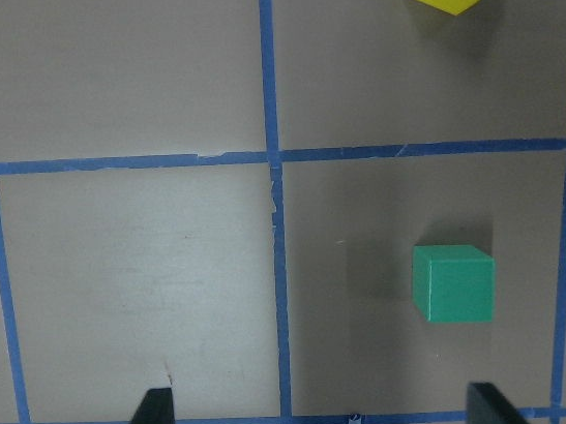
What's the 3D distance the spot at (182, 294) to the spot at (229, 267)?
(1) 32 mm
(2) 109 mm
(3) 48 mm
(4) 72 mm

3

I need to know: is the spot at (85, 207) over 200 mm from the camera?
(1) Yes
(2) No

1

Tell me the distance from the viewpoint to the spot at (86, 194).
(1) 401 mm
(2) 190 mm

1

Could you estimate how far the spot at (199, 289) is from the camera?
(1) 1869 mm
(2) 879 mm
(3) 413 mm

3

How far is the spot at (229, 267) from where the picture was taken?
(1) 410 mm
(2) 129 mm
(3) 230 mm
(4) 73 mm

1

is the camera less than 230 mm away from the spot at (31, 384)
(1) Yes
(2) No

2

I'd like the distance from the camera to the spot at (299, 44).
(1) 380 mm
(2) 566 mm
(3) 842 mm
(4) 255 mm

1

